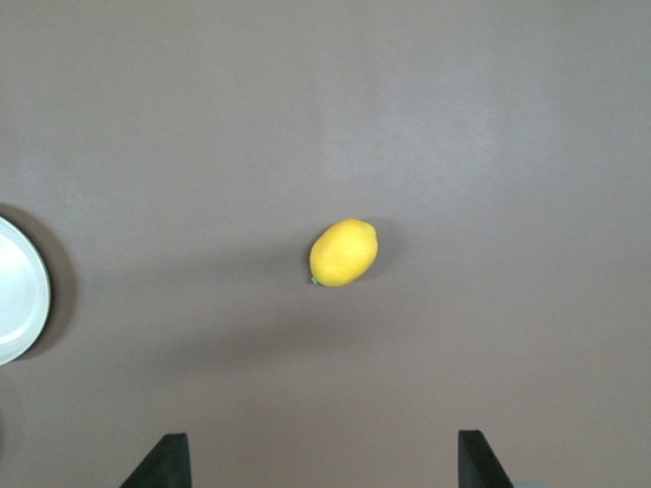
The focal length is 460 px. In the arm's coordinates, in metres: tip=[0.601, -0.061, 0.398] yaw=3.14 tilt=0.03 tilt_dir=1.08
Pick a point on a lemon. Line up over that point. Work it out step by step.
Lemon: at (343, 254)
Where the gripper would land: (346, 280)
Gap right in the image: about -0.003 m
Gap up in the image: about 0.029 m
Image right, in the arm's axes = (cos(yaw), sin(yaw)) = (cos(3.14), sin(3.14)) = (-1.000, 0.002)
Image up, in the arm's axes = (-sin(yaw), cos(yaw)) = (-0.002, -1.000)
Move = gap right * image right + gap up * image up = -0.003 * (-1.000, 0.002) + 0.029 * (-0.002, -1.000) = (0.003, -0.029) m
Goal = tip + move = (0.601, -0.061) + (0.003, -0.029) = (0.604, -0.090) m
Distance to move = sqrt(0.003^2 + (-0.029)^2) = 0.029 m
Lined up before the move (within 0.02 m)? 0.029 >= 0.02, so no
